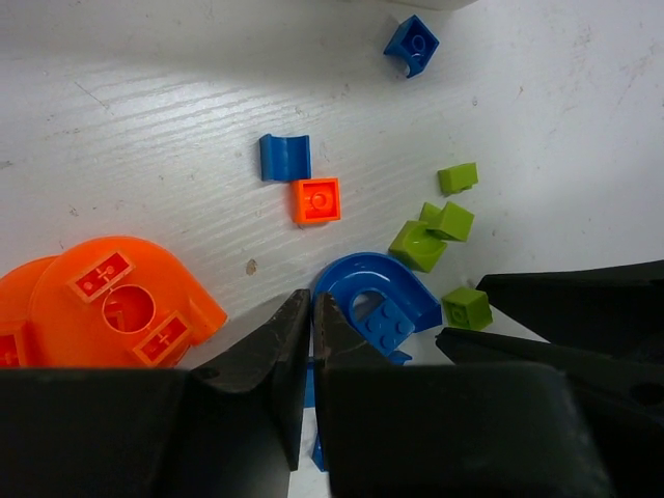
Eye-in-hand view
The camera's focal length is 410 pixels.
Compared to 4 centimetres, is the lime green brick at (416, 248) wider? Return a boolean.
false
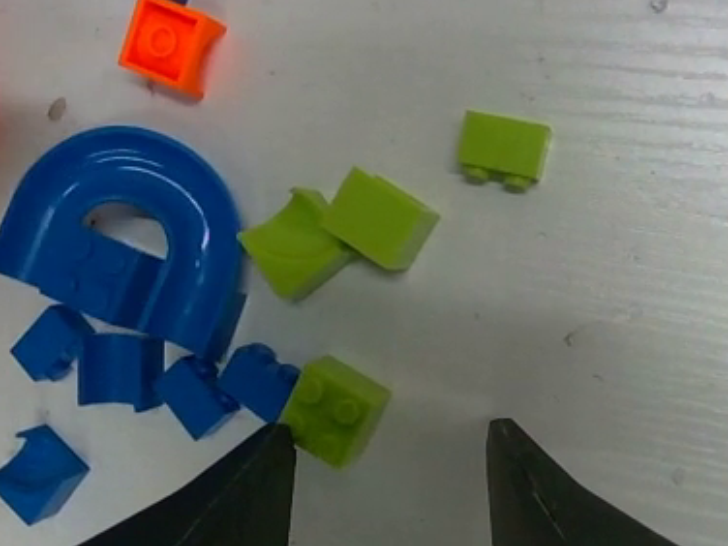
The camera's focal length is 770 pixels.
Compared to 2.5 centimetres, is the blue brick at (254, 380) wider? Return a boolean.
false
